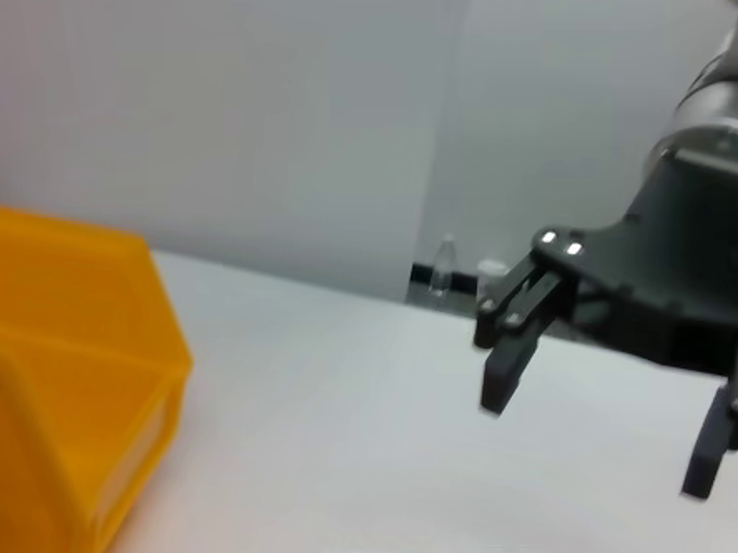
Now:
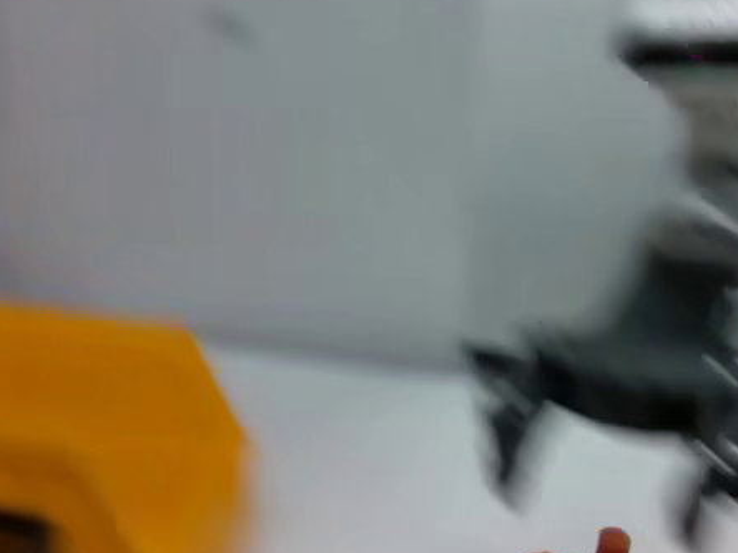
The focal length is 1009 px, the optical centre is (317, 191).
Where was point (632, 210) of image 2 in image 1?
[582, 153]
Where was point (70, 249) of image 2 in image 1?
[13, 130]
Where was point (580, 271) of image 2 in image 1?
[522, 208]
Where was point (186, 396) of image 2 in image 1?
[128, 303]
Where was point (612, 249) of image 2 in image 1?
[556, 190]
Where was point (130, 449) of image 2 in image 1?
[61, 352]
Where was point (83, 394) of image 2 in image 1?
[16, 289]
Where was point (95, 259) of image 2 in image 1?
[39, 143]
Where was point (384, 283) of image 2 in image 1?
[341, 203]
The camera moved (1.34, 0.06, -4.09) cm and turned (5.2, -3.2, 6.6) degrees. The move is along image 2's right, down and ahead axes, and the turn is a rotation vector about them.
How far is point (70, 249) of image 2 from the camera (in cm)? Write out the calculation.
Same point in image 1: (13, 130)
Lens distortion: small
Without the rotation = (13, 130) rotated by (-5.2, 3.2, -6.6) degrees = (74, 253)
Disparity in x = 74 - 70 = 4 px, too small to triangulate
Estimated depth ≈ 88.5 cm
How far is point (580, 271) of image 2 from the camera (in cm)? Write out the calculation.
Same point in image 1: (522, 208)
Lens distortion: small
Without the rotation = (522, 208) rotated by (-5.2, 3.2, -6.6) degrees = (588, 273)
Disparity in x = 588 - 580 = 8 px, too small to triangulate
Estimated depth ≈ 266.4 cm
